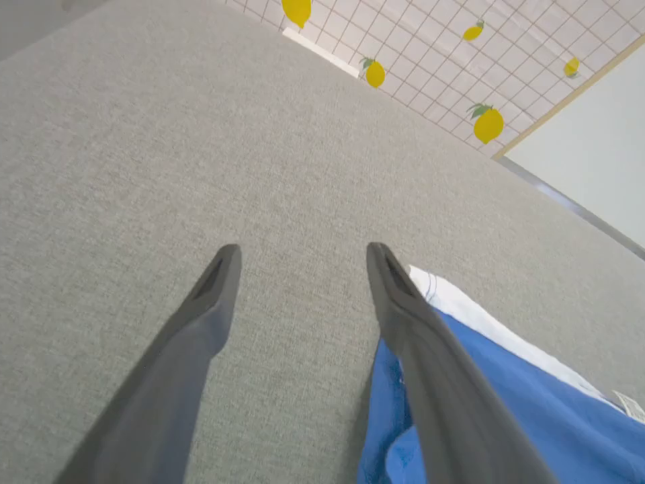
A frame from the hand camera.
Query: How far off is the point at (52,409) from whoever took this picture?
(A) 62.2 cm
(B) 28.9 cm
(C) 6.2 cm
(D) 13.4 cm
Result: (D) 13.4 cm
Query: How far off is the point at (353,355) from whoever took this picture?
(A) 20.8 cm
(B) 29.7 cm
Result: (A) 20.8 cm
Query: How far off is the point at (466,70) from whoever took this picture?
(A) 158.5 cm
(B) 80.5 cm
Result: (B) 80.5 cm
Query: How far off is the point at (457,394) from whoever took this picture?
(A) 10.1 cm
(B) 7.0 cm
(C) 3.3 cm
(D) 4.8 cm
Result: (B) 7.0 cm
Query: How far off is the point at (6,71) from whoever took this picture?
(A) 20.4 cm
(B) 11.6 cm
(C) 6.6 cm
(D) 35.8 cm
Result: (A) 20.4 cm
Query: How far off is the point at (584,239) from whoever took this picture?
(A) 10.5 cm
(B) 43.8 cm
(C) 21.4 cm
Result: (B) 43.8 cm
